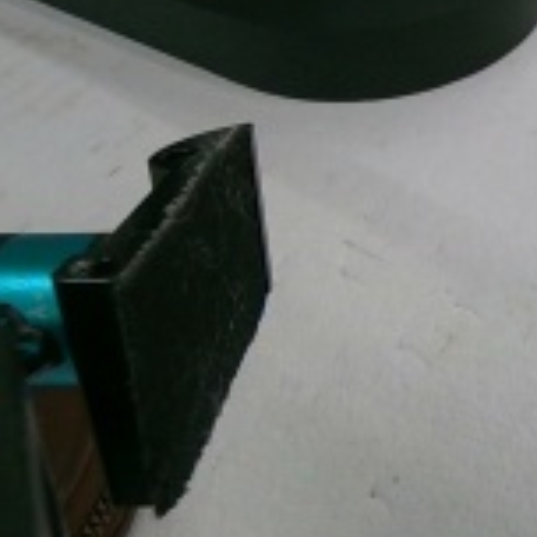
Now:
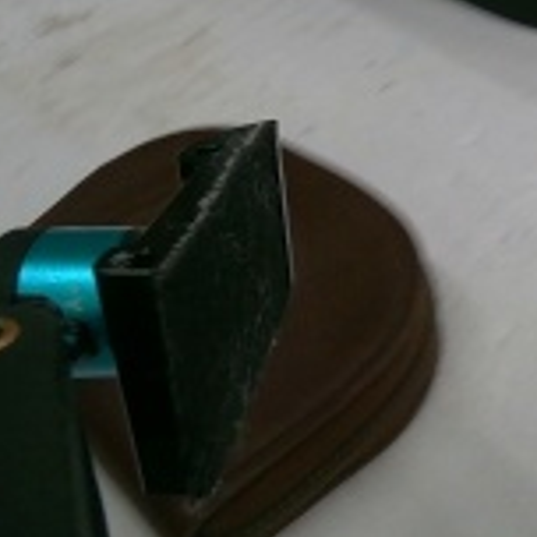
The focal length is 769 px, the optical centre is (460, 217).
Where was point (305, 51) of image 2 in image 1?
[26, 136]
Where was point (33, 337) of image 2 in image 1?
on the gripper
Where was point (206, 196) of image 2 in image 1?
on the gripper
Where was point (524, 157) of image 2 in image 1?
hidden
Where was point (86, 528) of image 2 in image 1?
on the gripper
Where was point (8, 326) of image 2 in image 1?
on the gripper
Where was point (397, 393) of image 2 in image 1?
out of view
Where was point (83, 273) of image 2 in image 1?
on the gripper
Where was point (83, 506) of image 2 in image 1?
on the gripper
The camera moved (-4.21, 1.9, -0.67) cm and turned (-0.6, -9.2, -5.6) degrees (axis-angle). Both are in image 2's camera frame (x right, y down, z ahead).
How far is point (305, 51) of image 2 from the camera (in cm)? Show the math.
In image 1: (26, 136)
Lens distortion: small
Corrected for the turn = (26, 136) rotated by (0.6, 9.2, 5.6) degrees = (185, 101)
Parallax in x = 185 − 305 = -120 px
Pixels from centre = 185 − 460 = -275 px
Depth = (focal length × move right − pixels from centre × move ahead) / parallax = (769 × (-4.21) − (-275) × (-0.67)) / (-120) = (-3237.49 − 184.25) / (-120) = -3421.74 / (-120) = 28.5 cm
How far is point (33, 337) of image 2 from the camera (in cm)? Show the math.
In image 1: it moves with the camera, so can't triangulate
Estimated depth ≈ 7.2 cm
